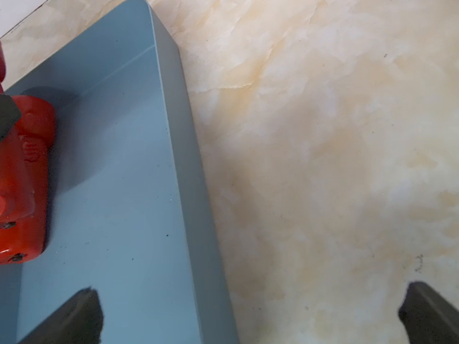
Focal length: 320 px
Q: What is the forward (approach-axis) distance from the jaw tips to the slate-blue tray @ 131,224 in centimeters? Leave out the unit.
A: 10.1
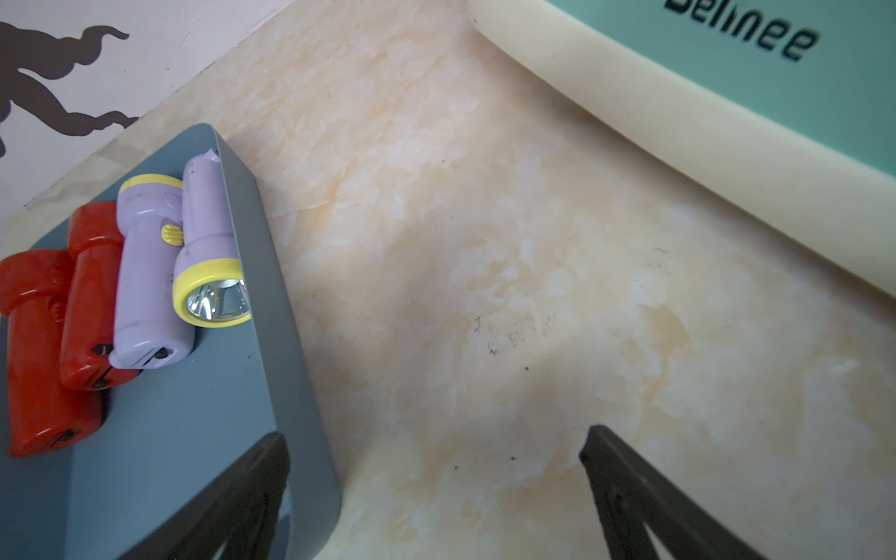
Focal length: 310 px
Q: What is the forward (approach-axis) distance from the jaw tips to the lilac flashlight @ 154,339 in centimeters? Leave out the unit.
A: 8.0
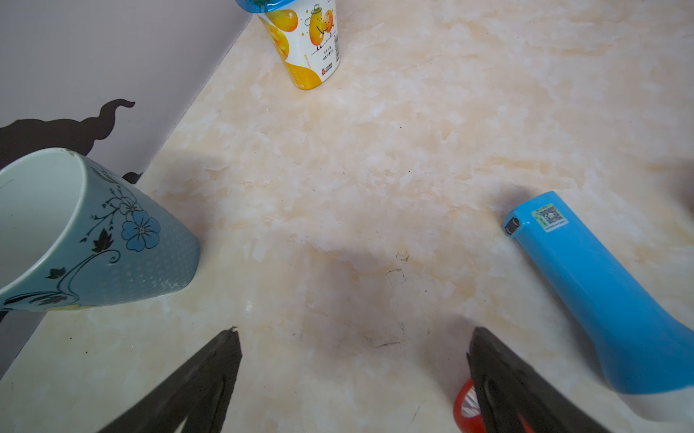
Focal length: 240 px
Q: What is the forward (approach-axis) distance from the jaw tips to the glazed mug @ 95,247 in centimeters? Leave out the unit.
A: 4.3
